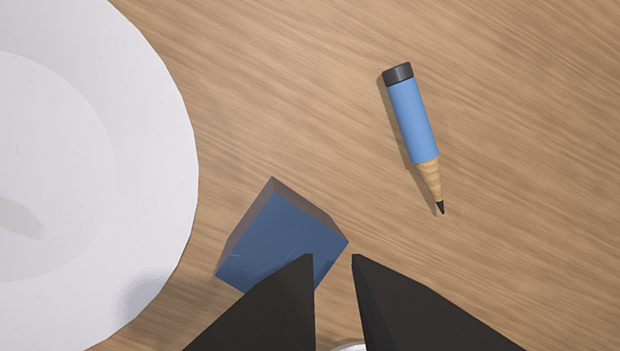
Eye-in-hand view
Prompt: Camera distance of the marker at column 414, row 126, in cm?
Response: 21.7 centimetres.

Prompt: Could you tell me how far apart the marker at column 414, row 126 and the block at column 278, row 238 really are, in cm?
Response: 11.1 centimetres.

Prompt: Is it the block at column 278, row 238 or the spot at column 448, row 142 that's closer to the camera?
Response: The block at column 278, row 238.

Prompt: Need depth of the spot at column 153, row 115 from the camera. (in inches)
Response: 7.9 inches.

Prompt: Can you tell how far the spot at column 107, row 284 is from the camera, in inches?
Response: 8.3 inches.

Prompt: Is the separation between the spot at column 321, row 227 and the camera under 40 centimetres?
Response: Yes.

